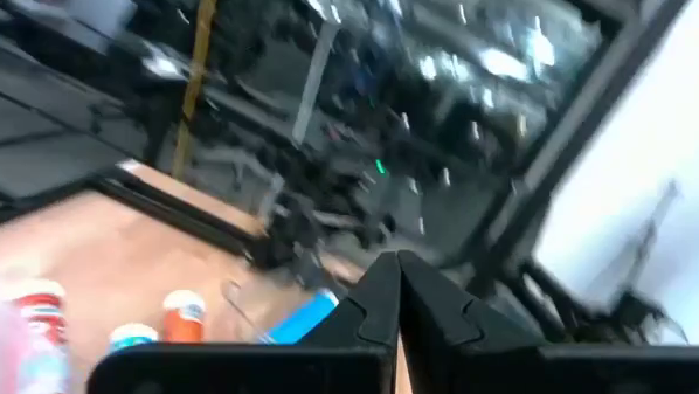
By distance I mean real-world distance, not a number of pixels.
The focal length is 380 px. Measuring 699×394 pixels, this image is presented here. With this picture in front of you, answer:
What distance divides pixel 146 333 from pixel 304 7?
2.540 meters

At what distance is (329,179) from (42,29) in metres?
2.431

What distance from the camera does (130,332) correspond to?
18.66 inches

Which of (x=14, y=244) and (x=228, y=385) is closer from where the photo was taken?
(x=228, y=385)

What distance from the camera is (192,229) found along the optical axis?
2.473ft

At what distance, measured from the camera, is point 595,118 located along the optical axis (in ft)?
1.936

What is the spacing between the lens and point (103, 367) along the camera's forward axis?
3.6 cm

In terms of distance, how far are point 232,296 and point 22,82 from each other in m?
3.867

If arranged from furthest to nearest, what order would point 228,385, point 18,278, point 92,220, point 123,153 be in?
point 123,153
point 92,220
point 18,278
point 228,385

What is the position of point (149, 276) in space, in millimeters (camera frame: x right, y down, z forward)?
(-317, 126, 602)

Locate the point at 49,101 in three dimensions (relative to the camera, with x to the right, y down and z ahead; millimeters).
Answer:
(-2496, -797, 3216)

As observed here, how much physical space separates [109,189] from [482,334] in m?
0.835

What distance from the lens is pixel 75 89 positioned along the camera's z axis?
352.6 centimetres

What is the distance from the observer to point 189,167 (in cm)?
289.8

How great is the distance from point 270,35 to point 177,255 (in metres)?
2.315

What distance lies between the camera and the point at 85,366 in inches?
17.15

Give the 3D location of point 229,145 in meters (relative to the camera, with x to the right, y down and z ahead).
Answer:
(-0.888, -0.380, 2.845)

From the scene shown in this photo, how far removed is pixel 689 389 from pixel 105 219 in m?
0.795

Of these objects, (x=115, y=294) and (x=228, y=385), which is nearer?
(x=228, y=385)

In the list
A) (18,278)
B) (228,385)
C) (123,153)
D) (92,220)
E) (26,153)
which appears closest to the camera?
(228,385)

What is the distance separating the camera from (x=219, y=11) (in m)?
2.614

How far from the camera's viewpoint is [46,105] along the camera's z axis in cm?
312.9

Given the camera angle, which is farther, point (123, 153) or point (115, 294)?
point (123, 153)
